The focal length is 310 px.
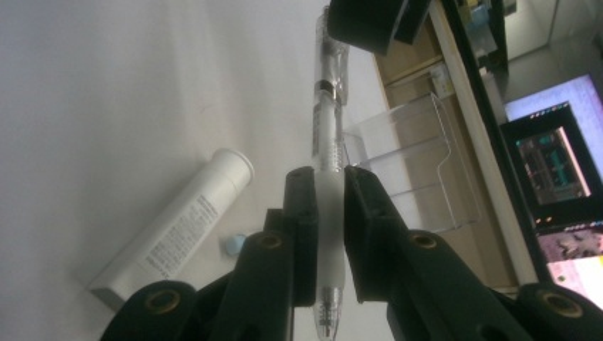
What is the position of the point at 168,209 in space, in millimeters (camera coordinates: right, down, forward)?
(-58, 17, 136)

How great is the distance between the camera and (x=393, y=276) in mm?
70

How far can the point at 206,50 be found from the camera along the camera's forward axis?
0.682 ft

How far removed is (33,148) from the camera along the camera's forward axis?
11.6 centimetres

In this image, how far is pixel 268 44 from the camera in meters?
0.274

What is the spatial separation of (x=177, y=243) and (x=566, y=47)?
13.994ft

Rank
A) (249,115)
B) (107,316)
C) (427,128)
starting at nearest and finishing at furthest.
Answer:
(107,316)
(249,115)
(427,128)

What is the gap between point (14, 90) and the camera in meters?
0.116

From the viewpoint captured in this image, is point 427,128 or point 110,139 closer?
point 110,139

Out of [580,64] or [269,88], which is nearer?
[269,88]

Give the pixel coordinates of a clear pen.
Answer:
(327, 142)

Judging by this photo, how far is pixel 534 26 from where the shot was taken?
10.815ft

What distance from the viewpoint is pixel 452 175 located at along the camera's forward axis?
32.7 cm

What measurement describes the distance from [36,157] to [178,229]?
59 mm

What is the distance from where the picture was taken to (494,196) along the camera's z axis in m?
1.060

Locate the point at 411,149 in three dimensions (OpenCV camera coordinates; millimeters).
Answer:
(105, -20, 294)

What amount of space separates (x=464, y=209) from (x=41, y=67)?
0.345 meters
